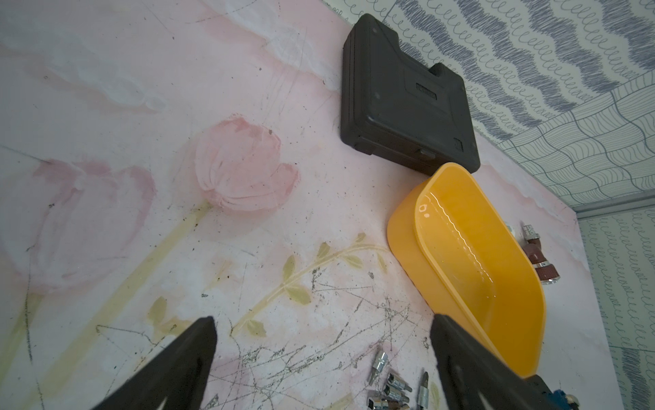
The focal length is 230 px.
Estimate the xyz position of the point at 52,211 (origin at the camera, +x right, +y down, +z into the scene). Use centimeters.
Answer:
(-20.4, 0.8, 17.3)

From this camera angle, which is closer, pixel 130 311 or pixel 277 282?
pixel 130 311

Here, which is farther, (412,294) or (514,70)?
(514,70)

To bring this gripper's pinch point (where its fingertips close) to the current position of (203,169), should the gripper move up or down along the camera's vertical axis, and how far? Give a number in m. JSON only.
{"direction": "up", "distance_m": 0.079}

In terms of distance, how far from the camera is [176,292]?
0.633ft

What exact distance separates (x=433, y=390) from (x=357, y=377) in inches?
4.49

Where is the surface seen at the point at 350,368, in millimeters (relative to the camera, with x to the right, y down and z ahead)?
(28, 165, 241)

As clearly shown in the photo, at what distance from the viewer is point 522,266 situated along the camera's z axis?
1.150 ft

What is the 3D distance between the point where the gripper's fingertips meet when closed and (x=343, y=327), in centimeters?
17.6

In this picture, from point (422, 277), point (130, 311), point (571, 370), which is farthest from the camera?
point (571, 370)

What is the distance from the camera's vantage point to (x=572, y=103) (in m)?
0.463

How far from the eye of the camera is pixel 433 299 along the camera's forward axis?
288 millimetres

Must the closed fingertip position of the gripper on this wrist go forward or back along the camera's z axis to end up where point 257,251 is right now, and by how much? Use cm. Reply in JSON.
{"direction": "forward", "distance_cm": 13.7}

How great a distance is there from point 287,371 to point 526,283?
0.371m

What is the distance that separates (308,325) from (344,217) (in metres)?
0.123

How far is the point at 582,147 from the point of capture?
21.21 inches

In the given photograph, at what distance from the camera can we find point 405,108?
0.311m

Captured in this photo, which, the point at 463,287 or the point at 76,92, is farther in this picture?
the point at 463,287

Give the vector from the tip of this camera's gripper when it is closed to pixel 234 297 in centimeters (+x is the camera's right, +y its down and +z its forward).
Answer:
(-8.2, 3.3, 11.6)

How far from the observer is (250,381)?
199mm

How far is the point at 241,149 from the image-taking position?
0.256 meters

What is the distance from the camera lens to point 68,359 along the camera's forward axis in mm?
155

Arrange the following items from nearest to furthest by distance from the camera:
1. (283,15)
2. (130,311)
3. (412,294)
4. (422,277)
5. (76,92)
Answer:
(130,311) → (76,92) → (422,277) → (412,294) → (283,15)

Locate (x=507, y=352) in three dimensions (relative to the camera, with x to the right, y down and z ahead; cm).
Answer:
(24.4, 18.9, 30.5)

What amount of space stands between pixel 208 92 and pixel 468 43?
18.09 inches

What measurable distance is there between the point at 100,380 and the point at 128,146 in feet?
0.559
